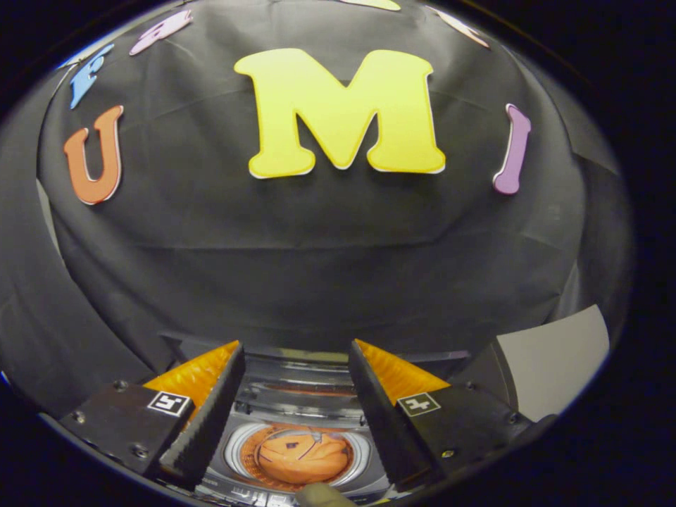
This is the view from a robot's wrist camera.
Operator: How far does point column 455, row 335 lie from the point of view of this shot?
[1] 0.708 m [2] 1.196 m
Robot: [1] 0.708 m
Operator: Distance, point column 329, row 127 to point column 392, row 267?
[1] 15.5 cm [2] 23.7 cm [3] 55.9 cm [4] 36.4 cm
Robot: [4] 36.4 cm
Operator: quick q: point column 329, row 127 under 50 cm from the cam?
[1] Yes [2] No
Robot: [1] Yes
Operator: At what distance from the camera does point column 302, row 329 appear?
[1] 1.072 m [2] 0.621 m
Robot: [2] 0.621 m
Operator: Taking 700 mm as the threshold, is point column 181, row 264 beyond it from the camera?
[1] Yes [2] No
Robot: [2] No
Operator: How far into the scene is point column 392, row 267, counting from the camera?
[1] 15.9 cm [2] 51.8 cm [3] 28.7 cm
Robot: [2] 51.8 cm
